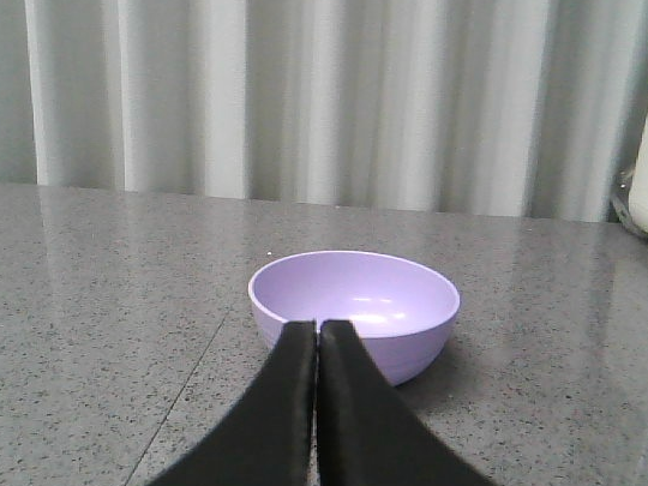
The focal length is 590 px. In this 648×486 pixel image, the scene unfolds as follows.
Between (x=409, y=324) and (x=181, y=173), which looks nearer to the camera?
(x=409, y=324)

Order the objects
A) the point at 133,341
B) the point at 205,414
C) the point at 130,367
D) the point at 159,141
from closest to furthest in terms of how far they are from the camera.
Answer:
the point at 205,414 → the point at 130,367 → the point at 133,341 → the point at 159,141

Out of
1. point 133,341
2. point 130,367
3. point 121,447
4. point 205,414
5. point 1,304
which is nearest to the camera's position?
point 121,447

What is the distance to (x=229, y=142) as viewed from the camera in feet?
2.560

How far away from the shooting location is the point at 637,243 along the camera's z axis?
2.238 ft

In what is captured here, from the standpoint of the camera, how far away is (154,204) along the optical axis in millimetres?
753

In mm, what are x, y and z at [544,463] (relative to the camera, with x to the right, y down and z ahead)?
(115, 115, 319)

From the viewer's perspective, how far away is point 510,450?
0.327 meters

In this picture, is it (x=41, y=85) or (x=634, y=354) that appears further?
(x=41, y=85)

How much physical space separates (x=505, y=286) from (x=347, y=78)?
34.8cm

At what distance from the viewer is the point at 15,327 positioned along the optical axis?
1.429 ft

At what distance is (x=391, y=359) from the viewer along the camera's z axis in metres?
0.328

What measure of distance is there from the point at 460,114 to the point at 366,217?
0.185 metres

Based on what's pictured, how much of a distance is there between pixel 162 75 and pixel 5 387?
52.1cm

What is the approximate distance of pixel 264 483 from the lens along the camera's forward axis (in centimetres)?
6.6

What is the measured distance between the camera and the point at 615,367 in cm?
41.6

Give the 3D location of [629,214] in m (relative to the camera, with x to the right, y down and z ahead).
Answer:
(0.359, -0.034, 0.707)

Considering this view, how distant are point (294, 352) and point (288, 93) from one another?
709mm

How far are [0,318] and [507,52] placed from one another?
61.4 cm

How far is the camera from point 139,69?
765 mm

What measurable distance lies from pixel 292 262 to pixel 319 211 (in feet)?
1.097

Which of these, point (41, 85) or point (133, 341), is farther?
point (41, 85)

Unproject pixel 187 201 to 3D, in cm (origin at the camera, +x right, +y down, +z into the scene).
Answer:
(-17.9, -5.5, 77.9)
